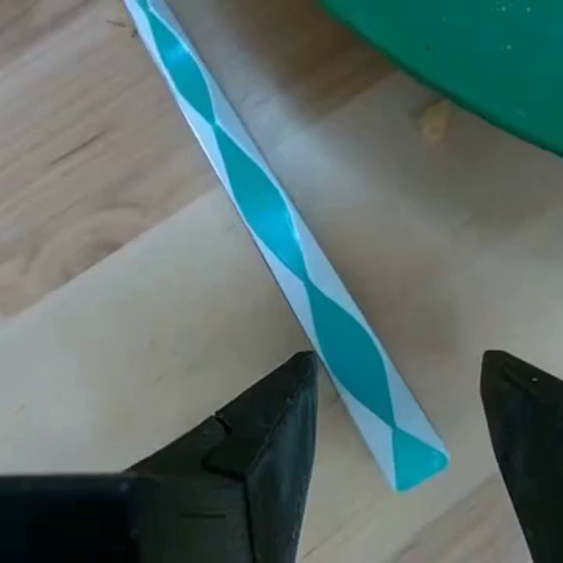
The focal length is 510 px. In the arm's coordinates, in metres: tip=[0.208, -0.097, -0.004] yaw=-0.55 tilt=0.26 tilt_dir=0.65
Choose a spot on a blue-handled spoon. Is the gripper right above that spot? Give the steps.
Blue-handled spoon: at (272, 219)
Spot straight below the gripper: (398, 369)
Offset right in the picture ≈ -0.028 m
Offset up in the picture ≈ 0.034 m
Picture right, in the arm's axes = (cos(yaw), sin(yaw)) = (cos(-0.55), sin(-0.55)) = (0.853, -0.523)
Picture up, in the arm's axes = (-sin(yaw), cos(yaw)) = (0.523, 0.853)
Move = offset right × picture right + offset up × picture up = -0.028 × (0.853, -0.523) + 0.034 × (0.523, 0.853) = (-0.006, 0.044) m
Target = tip + move = (0.208, -0.097) + (-0.006, 0.044) = (0.202, -0.053) m
Length of the move = √((-0.006)² + 0.044²) = 0.044 m
Lined up (within 0.02 m)? 0.044 ≥ 0.02, so no
